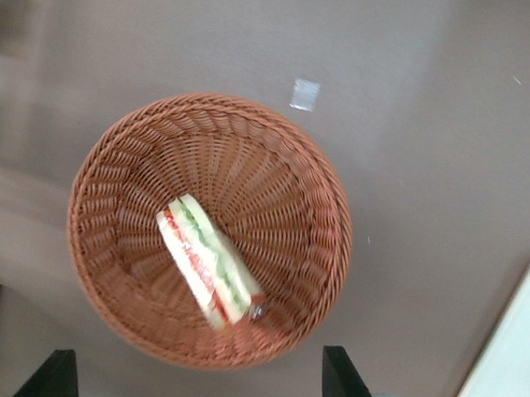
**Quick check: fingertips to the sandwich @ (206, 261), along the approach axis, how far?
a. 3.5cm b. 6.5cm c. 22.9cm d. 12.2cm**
c.

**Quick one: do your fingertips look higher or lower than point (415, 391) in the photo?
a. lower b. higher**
b.

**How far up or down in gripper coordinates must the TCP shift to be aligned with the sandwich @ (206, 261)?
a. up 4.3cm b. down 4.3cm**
b.

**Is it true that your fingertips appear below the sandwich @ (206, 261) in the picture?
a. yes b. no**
a.

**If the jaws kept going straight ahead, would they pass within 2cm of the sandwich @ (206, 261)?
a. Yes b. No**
b.

